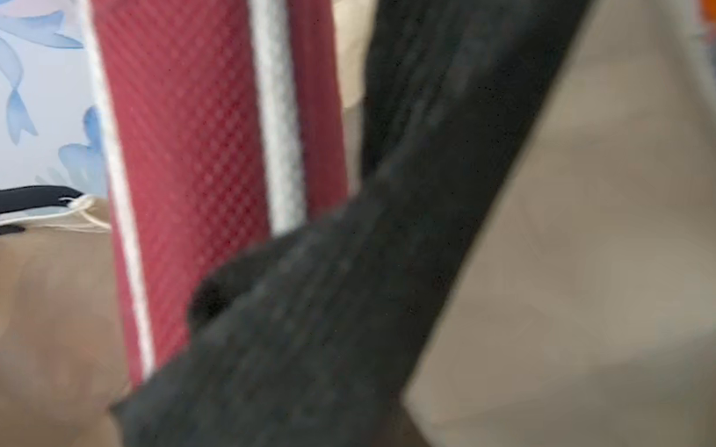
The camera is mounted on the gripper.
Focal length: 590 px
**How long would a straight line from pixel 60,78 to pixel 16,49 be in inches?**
approx 2.1 inches

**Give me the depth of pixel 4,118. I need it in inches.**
The camera is 23.8 inches from pixel 4,118.

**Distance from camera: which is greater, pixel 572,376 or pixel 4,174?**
The more distant is pixel 4,174.

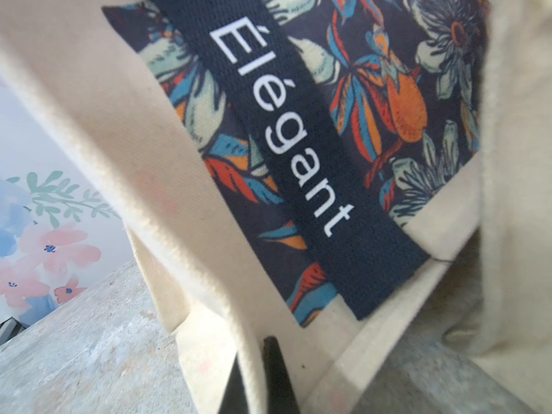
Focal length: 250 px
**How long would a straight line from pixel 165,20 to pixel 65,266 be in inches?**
approx 18.1 inches

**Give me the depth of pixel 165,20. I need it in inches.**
The camera is 3.9 inches from pixel 165,20.

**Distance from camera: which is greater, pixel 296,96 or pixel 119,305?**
The more distant is pixel 119,305.

